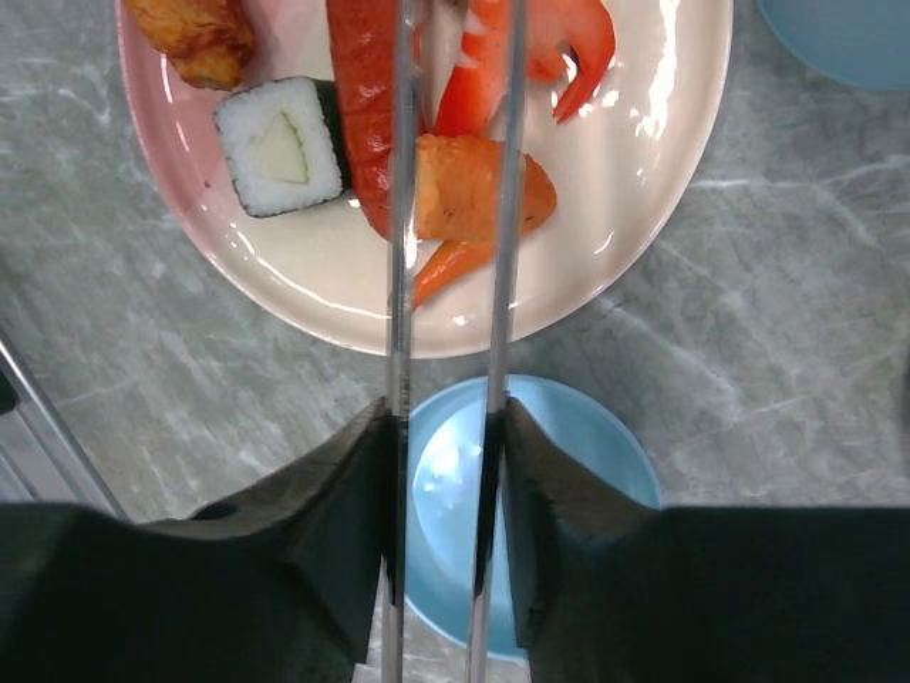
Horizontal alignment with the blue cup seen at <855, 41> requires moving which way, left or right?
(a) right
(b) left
a
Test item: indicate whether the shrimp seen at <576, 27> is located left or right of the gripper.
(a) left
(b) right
b
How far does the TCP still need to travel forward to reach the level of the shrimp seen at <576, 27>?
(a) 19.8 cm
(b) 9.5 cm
b
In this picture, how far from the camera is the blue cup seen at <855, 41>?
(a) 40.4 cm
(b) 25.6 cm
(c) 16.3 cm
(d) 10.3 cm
c
